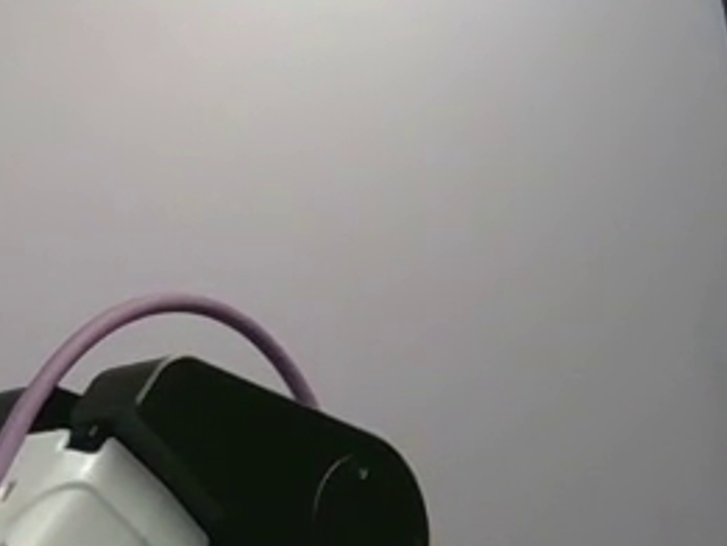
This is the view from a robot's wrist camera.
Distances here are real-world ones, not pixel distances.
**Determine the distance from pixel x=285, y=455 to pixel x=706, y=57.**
Around 54.7 cm, point to point.

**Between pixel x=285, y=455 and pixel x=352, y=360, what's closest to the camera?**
Pixel x=285, y=455 is nearer.

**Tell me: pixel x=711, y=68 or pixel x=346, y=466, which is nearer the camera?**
Pixel x=346, y=466 is closer to the camera.

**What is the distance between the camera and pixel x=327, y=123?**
80.1 cm.

